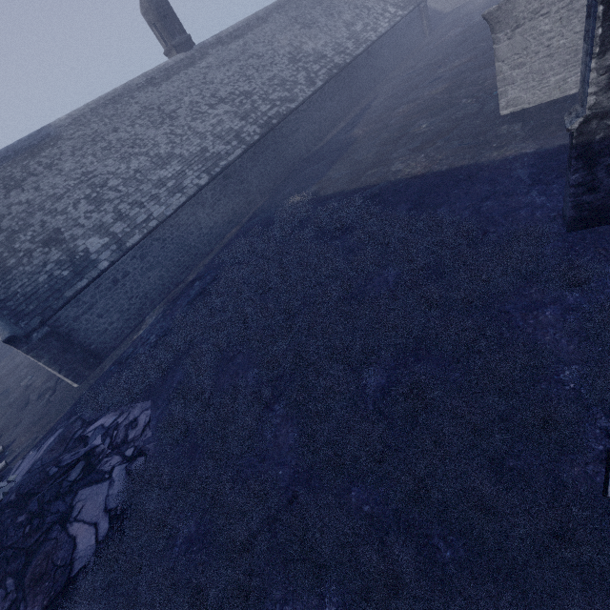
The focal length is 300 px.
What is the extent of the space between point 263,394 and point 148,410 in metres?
4.64

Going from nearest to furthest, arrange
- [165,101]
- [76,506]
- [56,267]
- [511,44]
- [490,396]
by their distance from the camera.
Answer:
[490,396]
[76,506]
[511,44]
[56,267]
[165,101]

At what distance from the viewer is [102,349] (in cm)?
1415

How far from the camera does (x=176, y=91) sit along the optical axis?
1977cm

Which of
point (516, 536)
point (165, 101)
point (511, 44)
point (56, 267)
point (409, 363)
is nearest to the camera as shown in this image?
point (516, 536)

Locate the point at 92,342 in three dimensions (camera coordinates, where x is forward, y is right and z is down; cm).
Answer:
(1386, -964, 171)

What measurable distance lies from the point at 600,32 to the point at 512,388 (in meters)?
5.34

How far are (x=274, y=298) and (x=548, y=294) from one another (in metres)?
6.94

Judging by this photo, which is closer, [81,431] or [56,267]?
[81,431]

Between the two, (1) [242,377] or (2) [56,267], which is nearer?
(1) [242,377]

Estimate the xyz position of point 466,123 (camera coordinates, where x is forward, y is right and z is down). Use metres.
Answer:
(12.64, 6.70, -7.53)

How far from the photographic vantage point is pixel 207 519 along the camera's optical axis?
5953mm

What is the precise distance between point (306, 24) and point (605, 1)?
29.0m

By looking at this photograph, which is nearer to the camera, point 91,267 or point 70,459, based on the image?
point 70,459

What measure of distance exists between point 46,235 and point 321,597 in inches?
677

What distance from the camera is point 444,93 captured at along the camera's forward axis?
54.3ft

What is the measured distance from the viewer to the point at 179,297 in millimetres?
14789

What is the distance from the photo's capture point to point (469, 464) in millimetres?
4191

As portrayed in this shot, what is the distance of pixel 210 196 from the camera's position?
56.0 feet

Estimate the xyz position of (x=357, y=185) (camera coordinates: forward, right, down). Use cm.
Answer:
(1369, 237, -537)

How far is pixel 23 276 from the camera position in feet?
42.9

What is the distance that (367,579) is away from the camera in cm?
384

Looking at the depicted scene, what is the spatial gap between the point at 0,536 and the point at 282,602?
26.5ft
